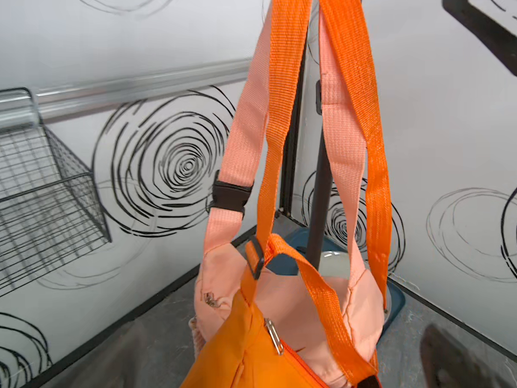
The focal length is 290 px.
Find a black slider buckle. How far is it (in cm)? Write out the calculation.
Location: (229, 196)
Edge pixels: (212, 188), (248, 199)
Size in pixels = √((248 − 212)² + (199 − 188)²) = 38 px
True size ≈ 4.0 cm
Depth = focal length × true size ÷ size in pixels = 290 × 4.0 ÷ 38 = 30.5 cm
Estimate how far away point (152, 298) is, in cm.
62.6
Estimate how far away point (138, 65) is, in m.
0.452
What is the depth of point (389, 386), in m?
0.496
